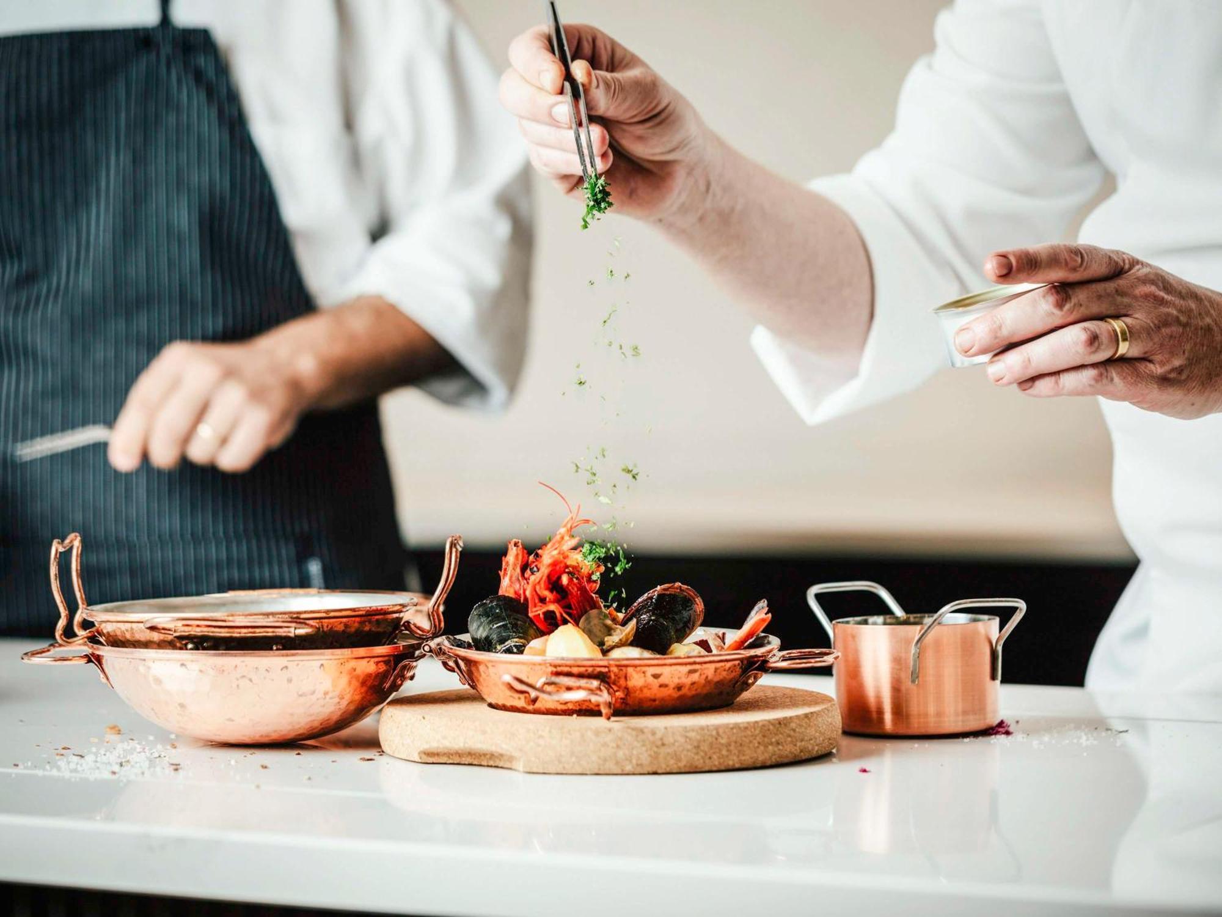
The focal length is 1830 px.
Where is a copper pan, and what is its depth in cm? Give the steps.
Position in the image: (252, 612)
Opposite edges: (61, 616), (442, 609)
Apparent span = √((442 - 61)² + (616 - 609)²) = 381 px
True span ≈ 20.8 cm
Depth = focal length · true span / apparent span = 1830 · 20.8 / 381 = 99.9 cm
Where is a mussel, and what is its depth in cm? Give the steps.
Position in the image: (665, 616)
Opposite edges: (632, 640), (699, 595)
Apparent span = √((699 - 632)² + (640 - 595)²) = 81 px
True span ≈ 4.5 cm
Depth = focal length · true span / apparent span = 1830 · 4.5 / 81 = 101.7 cm
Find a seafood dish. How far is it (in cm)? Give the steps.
Position in the image: (602, 640)
Opposite edges: (434, 640), (830, 662)
Apparent span = √((830 - 434)² + (662 - 640)²) = 397 px
True span ≈ 21.5 cm
Depth = focal length · true span / apparent span = 1830 · 21.5 / 397 = 99.1 cm
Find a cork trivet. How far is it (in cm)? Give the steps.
Position in the image: (612, 740)
Opposite edges: (381, 736), (836, 732)
Apparent span = √((836 - 381)² + (736 - 732)²) = 455 px
True span ≈ 23.7 cm
Depth = focal length · true span / apparent span = 1830 · 23.7 / 455 = 95.3 cm
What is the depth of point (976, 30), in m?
1.400
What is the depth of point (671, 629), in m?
1.008
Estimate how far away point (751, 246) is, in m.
1.339
